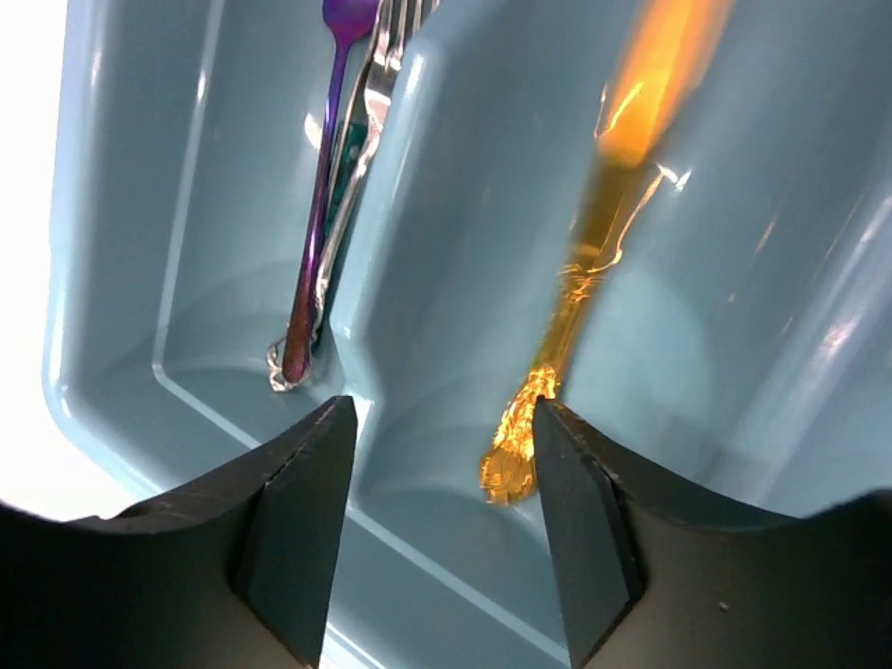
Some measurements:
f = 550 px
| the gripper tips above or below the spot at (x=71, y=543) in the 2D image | Above |
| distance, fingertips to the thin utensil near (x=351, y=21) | 6.6in |
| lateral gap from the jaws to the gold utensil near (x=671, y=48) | Right: 3.0in |
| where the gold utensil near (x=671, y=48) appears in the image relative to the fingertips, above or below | Above |
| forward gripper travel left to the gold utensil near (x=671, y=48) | 4.3in |
